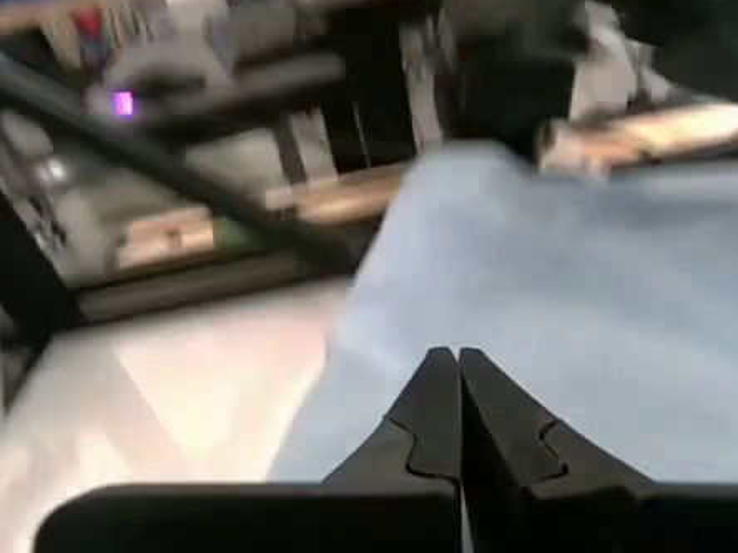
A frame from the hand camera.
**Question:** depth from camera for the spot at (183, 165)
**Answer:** 374 mm.

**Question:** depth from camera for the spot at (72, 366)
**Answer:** 367 mm.

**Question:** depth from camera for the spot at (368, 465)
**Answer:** 61 mm.

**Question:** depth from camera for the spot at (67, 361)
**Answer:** 372 mm.

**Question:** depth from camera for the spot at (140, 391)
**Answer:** 333 mm.

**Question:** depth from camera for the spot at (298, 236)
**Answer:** 390 mm.

